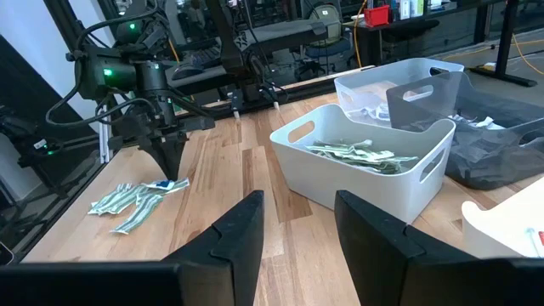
Only counting the approach direction, the white bin at (401, 192) is forward of the fingertip plane by 0.136 m.
The remaining forward travel before the fingers are even with the dark bin at (495, 158) is 0.199 m.
Relative to my fingers, the dark bin at (495, 158) is on my right.
The white bin at (401, 192) is positioned to the gripper's right.
